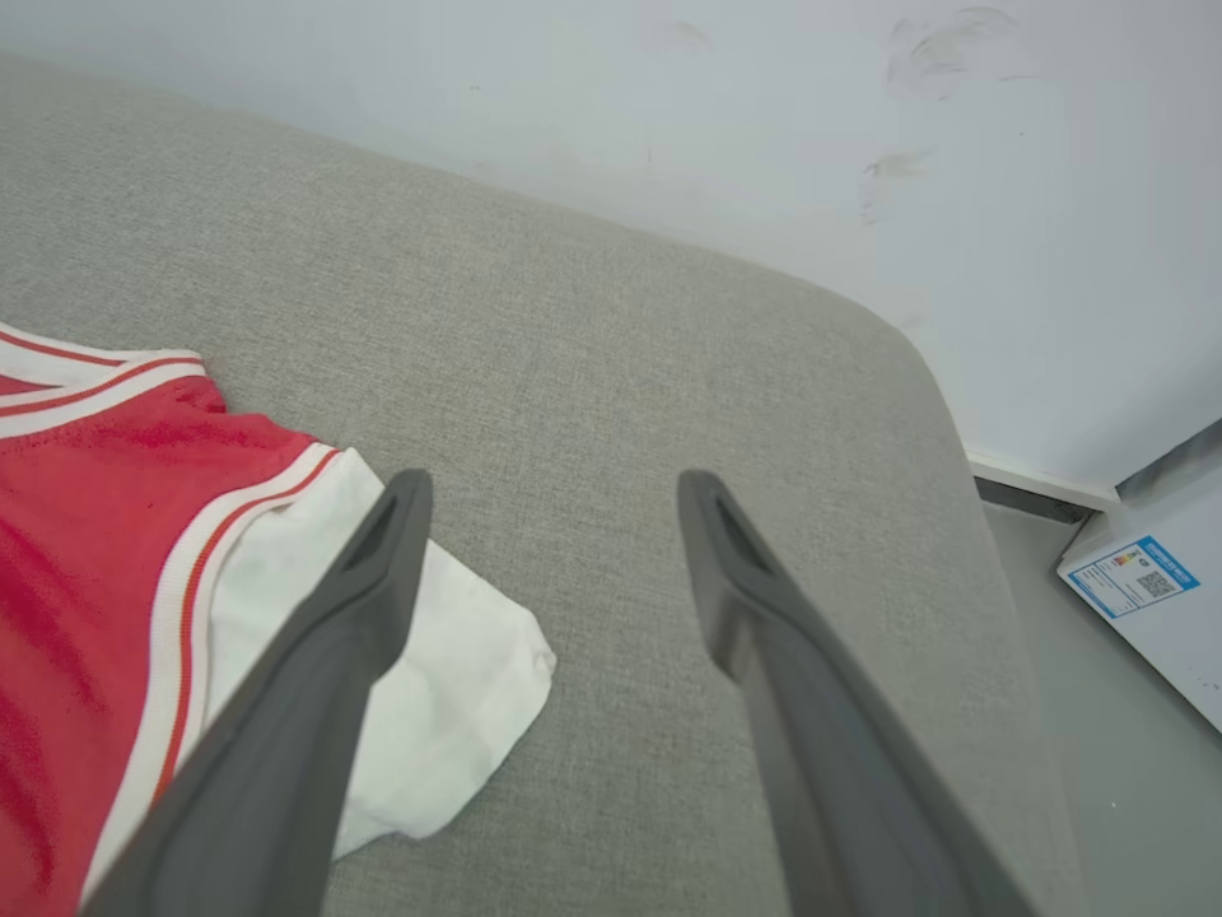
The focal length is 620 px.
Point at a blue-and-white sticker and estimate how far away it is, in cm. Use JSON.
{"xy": [1137, 577], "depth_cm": 70.1}
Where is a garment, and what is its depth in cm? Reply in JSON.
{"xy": [38, 539], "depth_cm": 19.4}
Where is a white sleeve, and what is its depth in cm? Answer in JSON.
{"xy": [457, 698], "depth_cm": 20.6}
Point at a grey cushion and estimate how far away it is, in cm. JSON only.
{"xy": [542, 354], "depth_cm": 30.8}
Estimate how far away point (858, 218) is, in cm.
56.7
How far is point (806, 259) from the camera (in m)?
0.606
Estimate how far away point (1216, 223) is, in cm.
51.2
